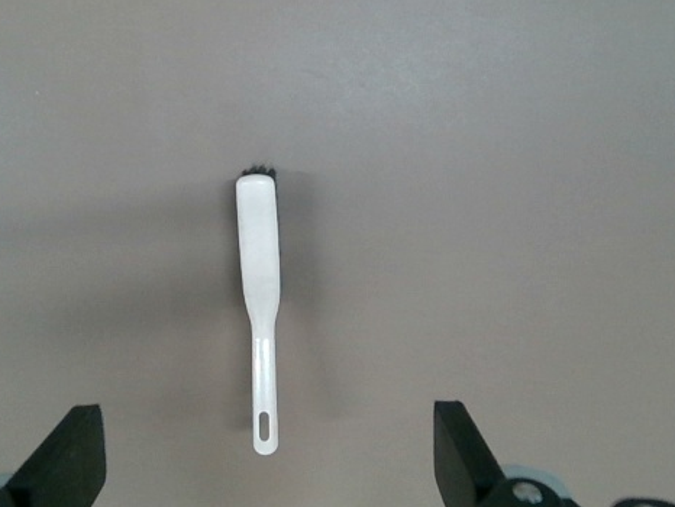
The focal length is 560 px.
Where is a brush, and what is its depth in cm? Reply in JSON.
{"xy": [255, 248], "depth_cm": 56.5}
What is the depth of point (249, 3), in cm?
56.4
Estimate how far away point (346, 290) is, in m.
0.617
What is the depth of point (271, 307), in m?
0.579
